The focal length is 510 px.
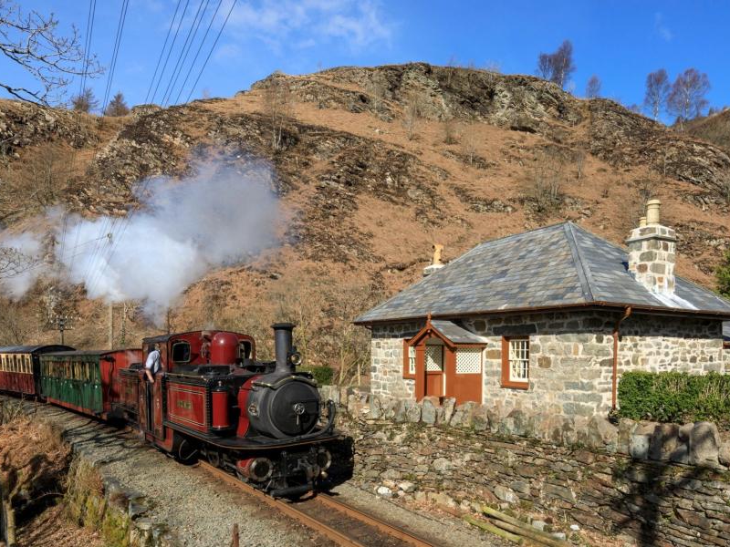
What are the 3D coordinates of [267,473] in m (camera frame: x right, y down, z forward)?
(-1.60, 3.31, 8.37)

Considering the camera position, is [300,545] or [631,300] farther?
[631,300]

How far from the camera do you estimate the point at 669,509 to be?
697 centimetres

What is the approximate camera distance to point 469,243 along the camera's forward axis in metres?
42.2

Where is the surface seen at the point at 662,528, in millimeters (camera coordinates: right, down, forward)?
(4175, 3582, 7029)

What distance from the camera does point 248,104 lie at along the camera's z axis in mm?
62245

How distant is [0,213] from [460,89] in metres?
59.6

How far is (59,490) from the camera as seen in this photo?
38.7 feet

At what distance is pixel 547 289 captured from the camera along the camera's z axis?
39.7ft

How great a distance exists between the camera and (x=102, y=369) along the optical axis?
14242 millimetres

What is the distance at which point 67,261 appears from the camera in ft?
110

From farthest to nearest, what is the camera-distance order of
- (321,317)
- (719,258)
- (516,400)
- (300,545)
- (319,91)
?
(319,91) → (719,258) → (321,317) → (516,400) → (300,545)

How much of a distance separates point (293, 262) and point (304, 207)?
8.33 meters

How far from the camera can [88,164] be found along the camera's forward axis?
49.3 m

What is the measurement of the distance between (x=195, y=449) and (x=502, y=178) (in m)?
50.7

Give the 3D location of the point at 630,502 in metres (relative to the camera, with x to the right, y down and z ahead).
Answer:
(3.87, 3.35, 7.32)

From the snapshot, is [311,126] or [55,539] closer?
[55,539]

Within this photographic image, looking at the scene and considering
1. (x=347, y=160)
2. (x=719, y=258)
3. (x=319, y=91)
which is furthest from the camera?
(x=319, y=91)

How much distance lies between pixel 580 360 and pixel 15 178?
50277 millimetres

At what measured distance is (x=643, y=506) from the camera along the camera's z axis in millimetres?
7177

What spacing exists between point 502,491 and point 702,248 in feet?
138

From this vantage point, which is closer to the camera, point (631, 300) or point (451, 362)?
point (631, 300)

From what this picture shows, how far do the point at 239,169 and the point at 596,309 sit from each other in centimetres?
4053
